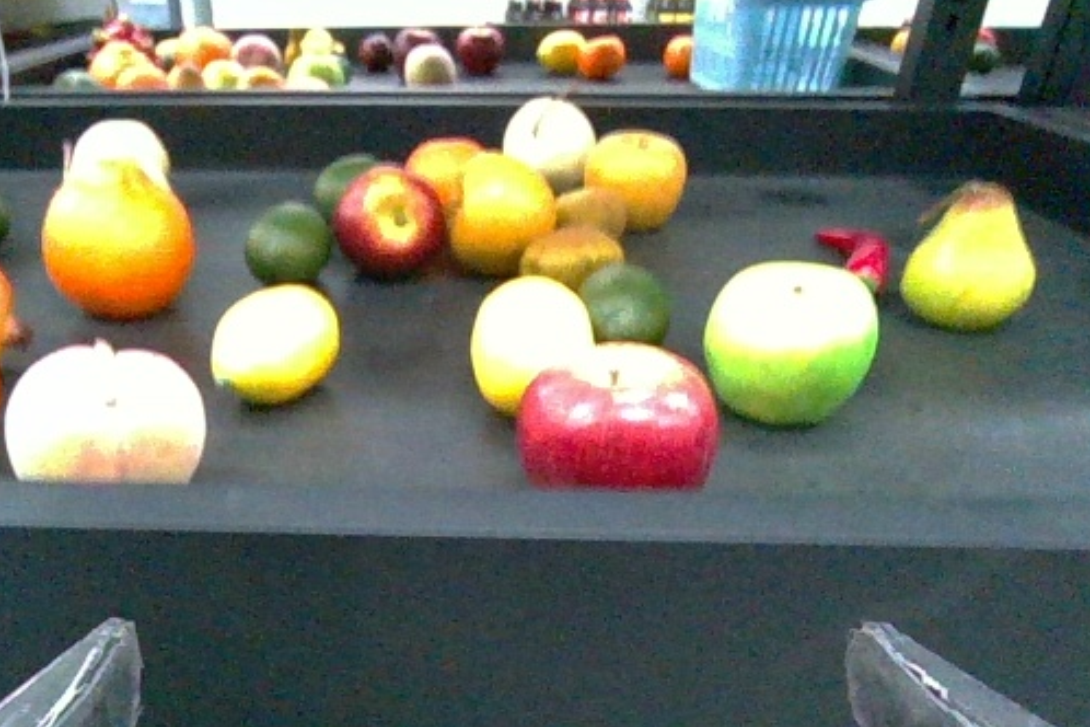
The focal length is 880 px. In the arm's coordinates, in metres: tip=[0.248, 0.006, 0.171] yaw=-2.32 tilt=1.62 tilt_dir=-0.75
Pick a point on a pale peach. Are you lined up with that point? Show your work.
Pale peach: at (106, 417)
Where the gripper would land if it went straight down: below the image
Error right in the image ≈ -0.135 m
Error up in the image ≈ 0.236 m
Image right, in the arm's axes = (cos(yaw), sin(yaw)) = (cos(-2.32), sin(-2.32)) = (-0.681, -0.732)
Image up, in the arm's axes = (-sin(yaw), cos(yaw)) = (0.732, -0.681)
Move = error right · image right + error up · image up = -0.135 · (-0.681, -0.732) + 0.236 · (0.732, -0.681) = (0.265, -0.062) m
New position = tip + move = (0.248, 0.006) + (0.265, -0.062) = (0.513, -0.056) m
Distance to move = √(0.265² + (-0.062)²) = 0.272 m
Lined up (within 0.02 m)? 0.272 ≥ 0.02, so no
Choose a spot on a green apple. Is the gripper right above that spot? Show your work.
Green apple: at (789, 342)
Where the gripper would land if it went straight down: below the image
Error right in the image ≈ 0.172 m
Error up in the image ≈ 0.331 m
Image right, in the arm's axes = (cos(yaw), sin(yaw)) = (cos(-2.32), sin(-2.32)) = (-0.681, -0.732)
Image up, in the arm's axes = (-sin(yaw), cos(yaw)) = (0.732, -0.681)
Move = error right · image right + error up · image up = 0.172 · (-0.681, -0.732) + 0.331 · (0.732, -0.681) = (0.125, -0.351) m
New position = tip + move = (0.248, 0.006) + (0.125, -0.351) = (0.373, -0.345) m
Distance to move = √(0.125² + (-0.351)²) = 0.373 m
Lined up (within 0.02 m)? 0.373 ≥ 0.02, so no
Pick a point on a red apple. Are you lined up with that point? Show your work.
Red apple: at (618, 417)
Where the gripper would land if it went straight down: below the image
Error right in the image ≈ 0.069 m
Error up in the image ≈ 0.239 m
Image right, in the arm's axes = (cos(yaw), sin(yaw)) = (cos(-2.32), sin(-2.32)) = (-0.681, -0.732)
Image up, in the arm's axes = (-sin(yaw), cos(yaw)) = (0.732, -0.681)
Move = error right · image right + error up · image up = 0.069 · (-0.681, -0.732) + 0.239 · (0.732, -0.681) = (0.128, -0.213) m
New position = tip + move = (0.248, 0.006) + (0.128, -0.213) = (0.376, -0.207) m
Distance to move = √(0.128² + (-0.213)²) = 0.249 m
Lined up (within 0.02 m)? 0.249 ≥ 0.02, so no
